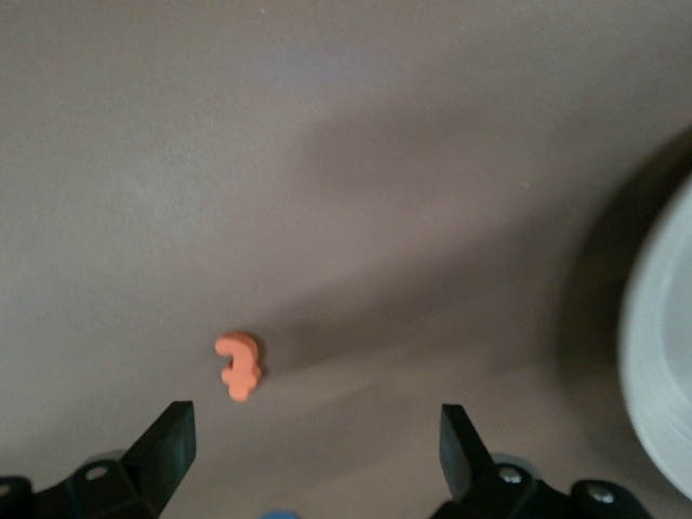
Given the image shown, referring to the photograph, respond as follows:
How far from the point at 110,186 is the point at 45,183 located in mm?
29

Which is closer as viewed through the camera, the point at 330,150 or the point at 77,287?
the point at 330,150

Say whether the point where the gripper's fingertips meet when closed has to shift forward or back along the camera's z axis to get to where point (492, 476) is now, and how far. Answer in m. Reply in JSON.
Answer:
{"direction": "back", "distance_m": 0.060}

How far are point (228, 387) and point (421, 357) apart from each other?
93 millimetres

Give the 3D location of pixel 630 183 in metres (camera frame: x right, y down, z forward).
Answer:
(0.111, -0.031, 0.163)

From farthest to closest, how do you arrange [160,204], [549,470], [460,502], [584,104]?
[549,470], [160,204], [584,104], [460,502]

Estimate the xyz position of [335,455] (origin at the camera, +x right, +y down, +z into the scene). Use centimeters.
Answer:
(-0.6, 9.6, 20.6)

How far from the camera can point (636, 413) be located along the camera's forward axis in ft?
0.523

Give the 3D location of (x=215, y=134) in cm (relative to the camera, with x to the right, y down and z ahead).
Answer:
(-5.4, -5.1, 16.9)

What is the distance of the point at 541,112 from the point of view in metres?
0.159

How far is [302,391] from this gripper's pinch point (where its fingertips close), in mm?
36

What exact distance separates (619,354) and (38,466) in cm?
29.3

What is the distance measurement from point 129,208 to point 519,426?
202 millimetres

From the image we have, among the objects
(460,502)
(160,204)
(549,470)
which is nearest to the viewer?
(460,502)

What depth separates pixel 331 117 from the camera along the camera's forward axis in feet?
0.540

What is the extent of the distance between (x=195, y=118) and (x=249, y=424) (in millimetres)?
143

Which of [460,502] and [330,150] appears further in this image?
[330,150]

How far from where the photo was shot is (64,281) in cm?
19.1

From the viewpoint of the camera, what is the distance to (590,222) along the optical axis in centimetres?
16.8

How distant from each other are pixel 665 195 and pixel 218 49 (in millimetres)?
183

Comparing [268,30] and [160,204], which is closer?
[268,30]

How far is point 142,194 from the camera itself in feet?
0.584

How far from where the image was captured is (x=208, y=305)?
0.622 ft

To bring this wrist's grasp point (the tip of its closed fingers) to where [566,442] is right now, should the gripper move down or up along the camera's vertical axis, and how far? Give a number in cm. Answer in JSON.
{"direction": "down", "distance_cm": 2.6}

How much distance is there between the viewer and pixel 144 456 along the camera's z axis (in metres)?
0.114

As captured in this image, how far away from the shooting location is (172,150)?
0.172 m

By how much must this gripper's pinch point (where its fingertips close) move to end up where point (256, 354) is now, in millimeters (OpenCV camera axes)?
(-31, -17, 27)
